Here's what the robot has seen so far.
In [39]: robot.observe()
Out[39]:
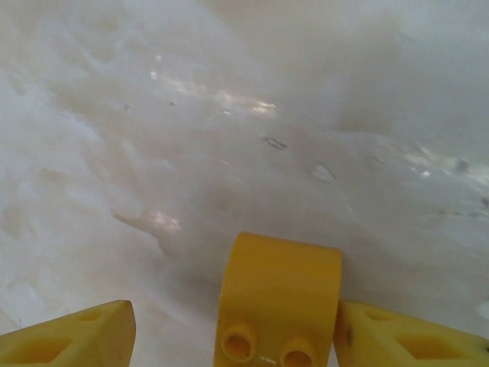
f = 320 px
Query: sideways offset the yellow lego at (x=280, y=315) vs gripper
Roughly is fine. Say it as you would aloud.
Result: Right one centimetre
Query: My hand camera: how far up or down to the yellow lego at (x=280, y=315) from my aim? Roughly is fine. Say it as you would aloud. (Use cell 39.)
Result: Up one centimetre
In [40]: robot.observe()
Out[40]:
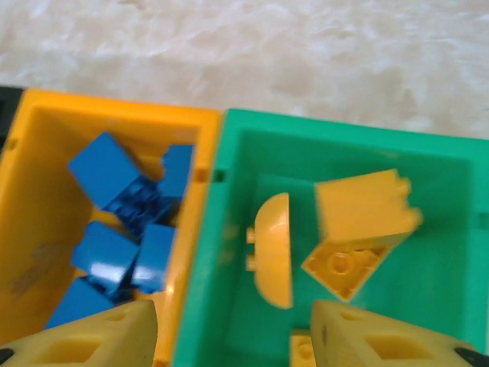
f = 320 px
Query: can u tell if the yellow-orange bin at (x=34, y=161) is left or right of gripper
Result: Left
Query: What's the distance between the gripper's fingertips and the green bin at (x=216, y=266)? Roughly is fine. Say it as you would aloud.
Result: Five centimetres
